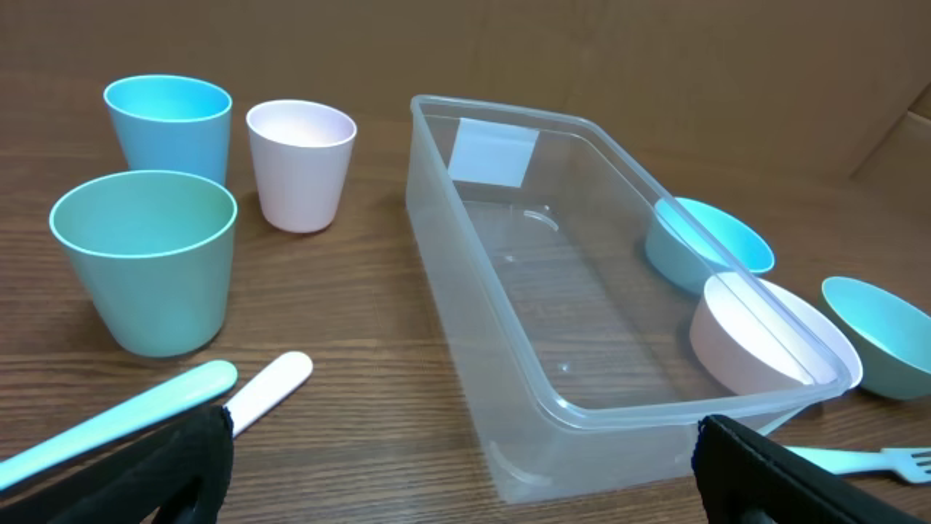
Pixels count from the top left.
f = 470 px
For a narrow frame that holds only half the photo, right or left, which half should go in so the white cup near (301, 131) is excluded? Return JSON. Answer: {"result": "right"}
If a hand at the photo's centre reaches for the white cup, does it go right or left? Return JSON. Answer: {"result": "left"}
